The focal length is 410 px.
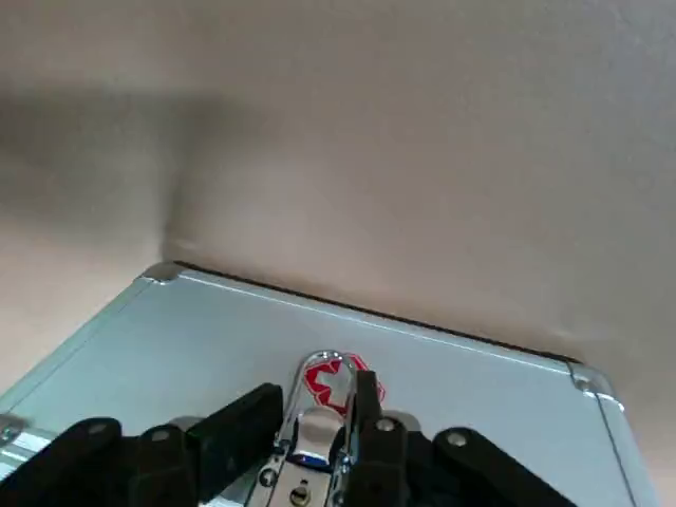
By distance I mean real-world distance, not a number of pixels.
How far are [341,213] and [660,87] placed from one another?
12.6cm

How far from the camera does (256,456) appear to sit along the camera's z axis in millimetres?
117

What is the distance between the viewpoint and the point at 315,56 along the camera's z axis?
0.159 metres

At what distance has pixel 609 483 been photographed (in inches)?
5.81

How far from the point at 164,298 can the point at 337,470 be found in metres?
0.123

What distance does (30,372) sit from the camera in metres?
0.161

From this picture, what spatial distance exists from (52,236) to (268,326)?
0.161 metres

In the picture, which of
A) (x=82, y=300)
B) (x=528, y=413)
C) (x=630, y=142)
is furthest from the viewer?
(x=82, y=300)

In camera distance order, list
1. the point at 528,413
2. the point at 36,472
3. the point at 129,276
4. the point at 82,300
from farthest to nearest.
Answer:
1. the point at 82,300
2. the point at 129,276
3. the point at 528,413
4. the point at 36,472

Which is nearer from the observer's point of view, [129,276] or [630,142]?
[630,142]

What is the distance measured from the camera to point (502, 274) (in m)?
0.187

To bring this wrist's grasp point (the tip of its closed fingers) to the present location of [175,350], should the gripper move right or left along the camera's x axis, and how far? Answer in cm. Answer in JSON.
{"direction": "left", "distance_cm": 6.3}

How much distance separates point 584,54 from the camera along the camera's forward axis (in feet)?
0.449

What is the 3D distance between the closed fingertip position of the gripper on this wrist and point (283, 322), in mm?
51

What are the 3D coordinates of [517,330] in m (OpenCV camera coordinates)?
(0.087, 0.035, 0.201)

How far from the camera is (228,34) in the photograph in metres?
0.162

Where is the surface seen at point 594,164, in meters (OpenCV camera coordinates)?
(0.096, -0.036, 0.154)

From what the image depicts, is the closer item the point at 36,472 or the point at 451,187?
the point at 36,472

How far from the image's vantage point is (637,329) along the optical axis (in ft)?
0.605

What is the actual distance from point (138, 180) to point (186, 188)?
2.8cm

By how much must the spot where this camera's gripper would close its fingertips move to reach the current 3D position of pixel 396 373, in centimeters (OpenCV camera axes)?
(3.3, -0.1, 2.4)

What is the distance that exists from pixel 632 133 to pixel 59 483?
7.77 inches

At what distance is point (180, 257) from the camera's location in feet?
0.763

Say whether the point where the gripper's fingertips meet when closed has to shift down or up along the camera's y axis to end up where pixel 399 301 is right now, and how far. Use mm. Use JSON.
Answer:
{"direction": "up", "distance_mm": 29}

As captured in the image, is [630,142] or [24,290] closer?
[630,142]

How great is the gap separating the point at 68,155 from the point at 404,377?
8.08 inches

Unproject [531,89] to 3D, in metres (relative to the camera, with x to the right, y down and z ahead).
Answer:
(0.069, -0.061, 0.146)
